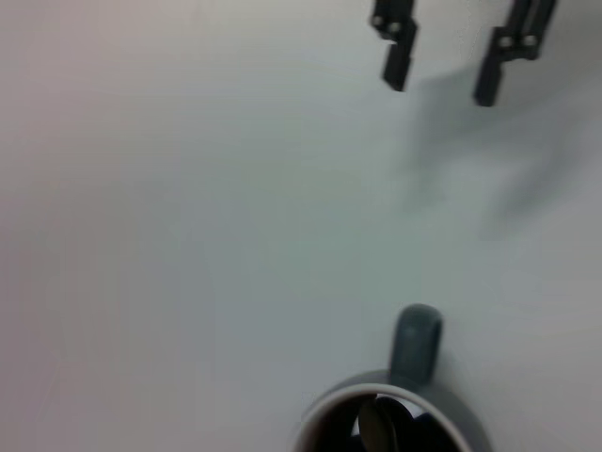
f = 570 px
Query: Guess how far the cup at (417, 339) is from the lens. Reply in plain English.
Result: In this image, the depth of the cup at (417, 339) is roughly 9.9 in.
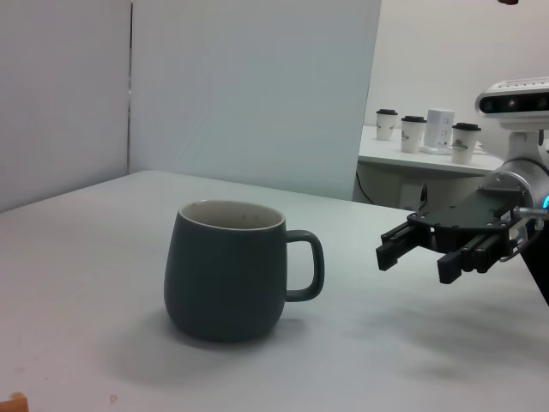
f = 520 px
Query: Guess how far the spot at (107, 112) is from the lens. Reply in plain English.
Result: In this image, the depth of the spot at (107, 112) is roughly 31.9 in.
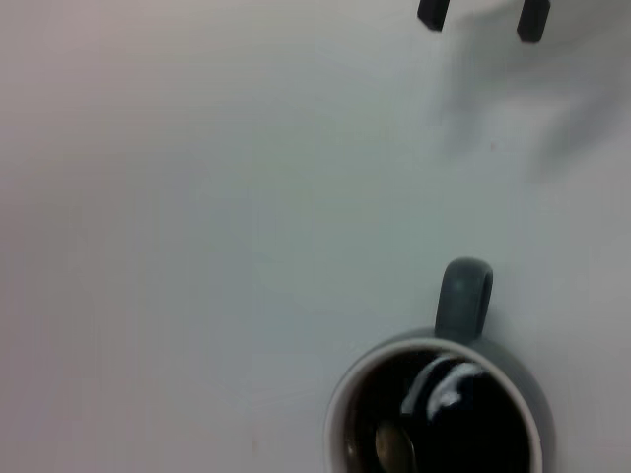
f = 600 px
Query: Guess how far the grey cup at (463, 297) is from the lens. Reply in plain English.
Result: In this image, the depth of the grey cup at (463, 297) is roughly 9.6 in.
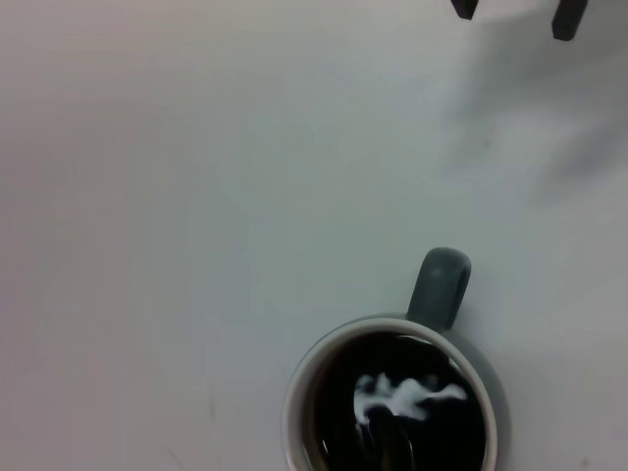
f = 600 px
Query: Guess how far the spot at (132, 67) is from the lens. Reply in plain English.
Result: In this image, the depth of the spot at (132, 67) is roughly 15.5 in.
